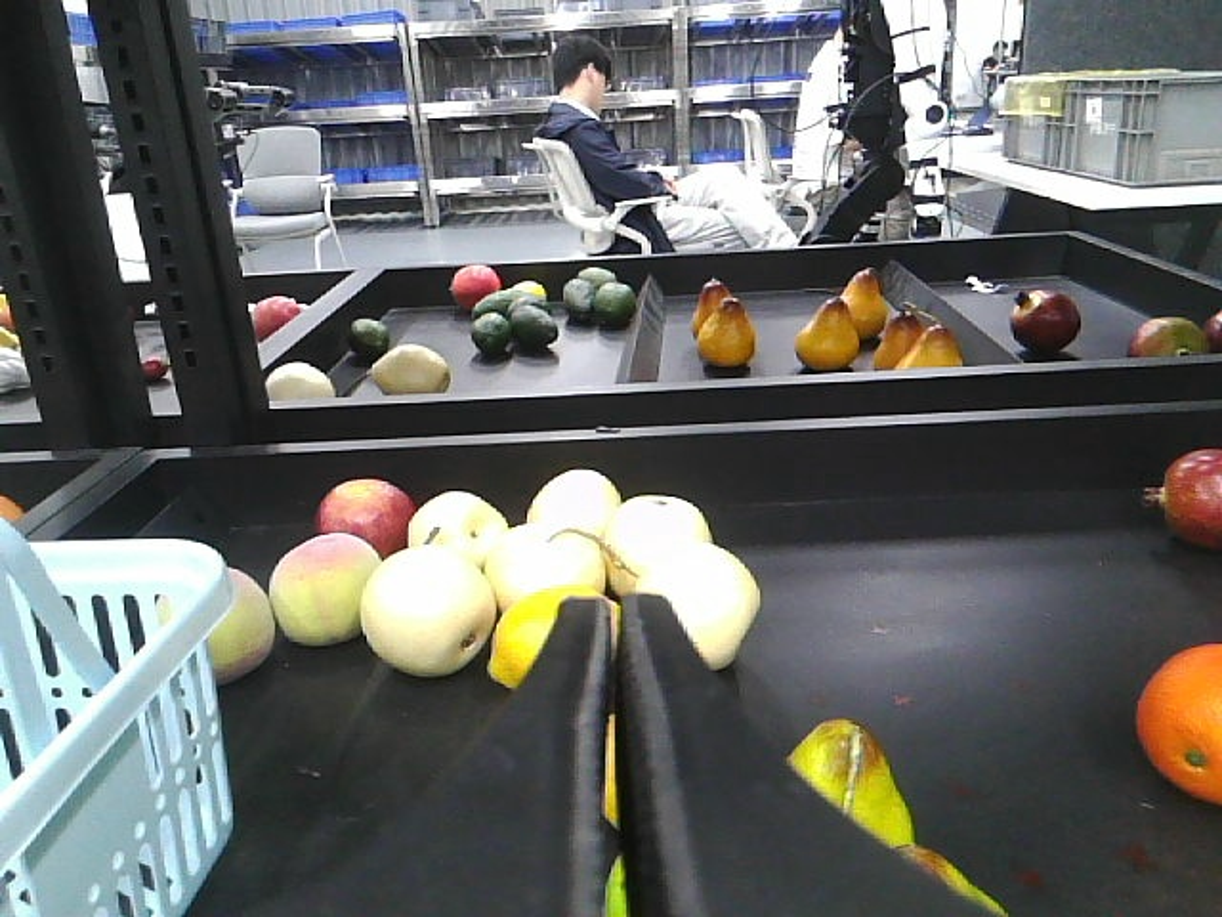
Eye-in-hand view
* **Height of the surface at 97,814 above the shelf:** 11.1 cm.
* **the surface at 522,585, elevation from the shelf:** 5.1 cm.
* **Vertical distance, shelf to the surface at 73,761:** 15.1 cm.
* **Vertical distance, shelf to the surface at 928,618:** 0.0 cm.
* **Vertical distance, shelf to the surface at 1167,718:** 4.7 cm.
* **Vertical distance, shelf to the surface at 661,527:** 6.2 cm.
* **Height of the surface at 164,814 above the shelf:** 7.3 cm.
